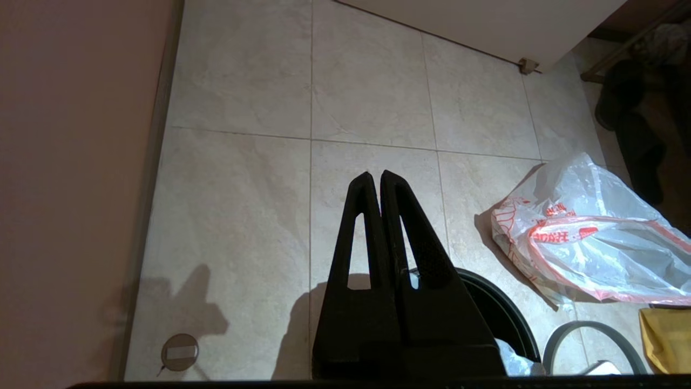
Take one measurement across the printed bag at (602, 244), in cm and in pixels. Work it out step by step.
Physical size ≈ 27.7 cm
Endpoints: (552, 304), (641, 198)
Apparent size = √((641 − 552)² + (304 − 198)²) = 138 px
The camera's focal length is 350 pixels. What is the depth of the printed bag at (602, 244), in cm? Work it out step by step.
Depth = focal length × physical size / apparent size = 350 × 27.7 / 138 = 70.3 cm
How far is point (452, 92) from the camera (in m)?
0.94
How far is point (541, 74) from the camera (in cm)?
104.0
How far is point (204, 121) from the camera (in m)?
0.76
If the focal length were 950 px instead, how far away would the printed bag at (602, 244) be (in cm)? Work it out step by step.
Depth = focal length × physical size / apparent size = 950 × 27.7 / 138 = 190.7 cm
